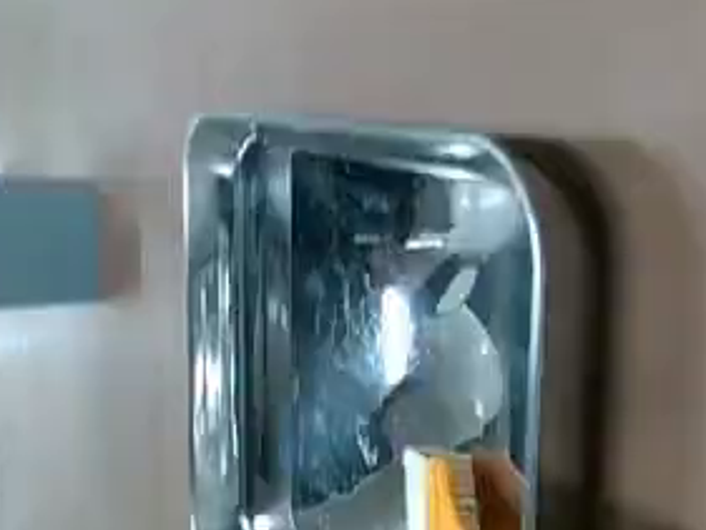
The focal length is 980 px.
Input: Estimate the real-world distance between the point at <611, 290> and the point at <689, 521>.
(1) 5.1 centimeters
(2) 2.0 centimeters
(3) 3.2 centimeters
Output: (1)
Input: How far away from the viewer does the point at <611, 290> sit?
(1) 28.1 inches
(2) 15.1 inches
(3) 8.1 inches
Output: (3)
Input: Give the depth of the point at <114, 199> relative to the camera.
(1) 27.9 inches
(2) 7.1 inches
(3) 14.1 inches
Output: (1)
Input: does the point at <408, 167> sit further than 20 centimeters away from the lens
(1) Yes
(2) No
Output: (1)
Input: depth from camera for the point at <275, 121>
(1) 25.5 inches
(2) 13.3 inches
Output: (2)
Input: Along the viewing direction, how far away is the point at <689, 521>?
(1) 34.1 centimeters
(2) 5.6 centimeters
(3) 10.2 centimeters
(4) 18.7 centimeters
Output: (4)
